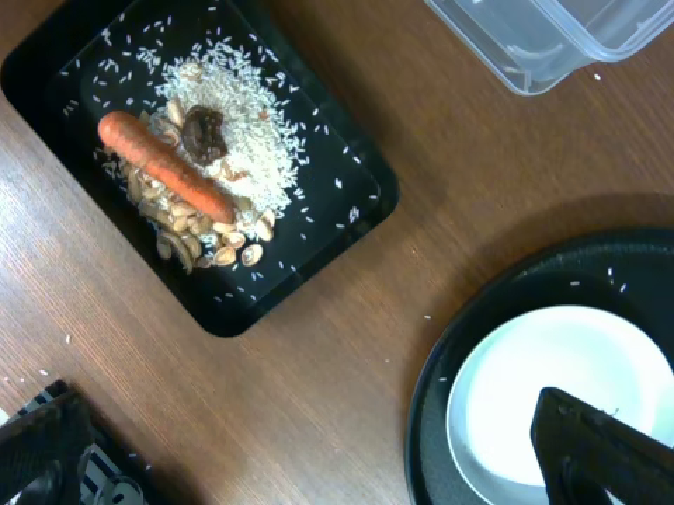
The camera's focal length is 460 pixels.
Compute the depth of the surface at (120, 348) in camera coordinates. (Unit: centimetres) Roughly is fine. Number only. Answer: 38
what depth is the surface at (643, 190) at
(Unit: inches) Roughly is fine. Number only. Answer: 15
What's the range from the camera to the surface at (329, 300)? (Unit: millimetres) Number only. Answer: 385
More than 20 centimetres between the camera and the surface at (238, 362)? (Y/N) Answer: Y
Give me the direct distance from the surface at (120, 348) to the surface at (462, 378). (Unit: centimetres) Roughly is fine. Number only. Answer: 29
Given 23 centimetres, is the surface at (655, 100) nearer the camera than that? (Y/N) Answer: N
